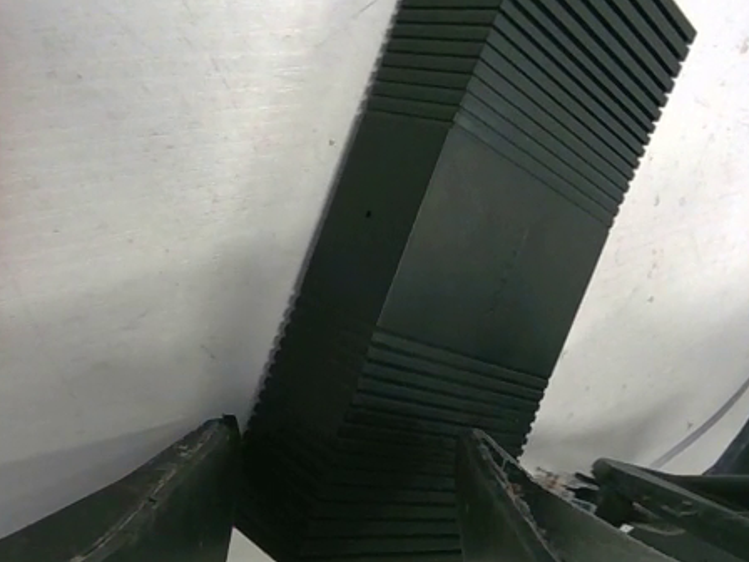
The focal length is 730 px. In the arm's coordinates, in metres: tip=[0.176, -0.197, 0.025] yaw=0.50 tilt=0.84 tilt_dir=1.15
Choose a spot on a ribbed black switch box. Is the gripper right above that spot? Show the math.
Ribbed black switch box: at (542, 34)
Spot straight below the gripper: (344, 439)
Gap right in the picture: about 0.043 m
Gap up in the picture: about 0.077 m
Picture right, in the arm's axes = (cos(yaw), sin(yaw)) = (cos(0.50), sin(0.50)) = (0.878, 0.479)
Picture up, in the arm's axes = (-sin(yaw), cos(yaw)) = (-0.479, 0.878)
Move = gap right * picture right + gap up * picture up = 0.043 * (0.878, 0.479) + 0.077 * (-0.479, 0.878) = (0.001, 0.088) m
Goal = tip + move = (0.176, -0.197) + (0.001, 0.088) = (0.177, -0.109) m
Distance to move = sqrt(0.001^2 + 0.088^2) = 0.088 m
Lined up (within 0.02 m)? 0.088 >= 0.02, so no
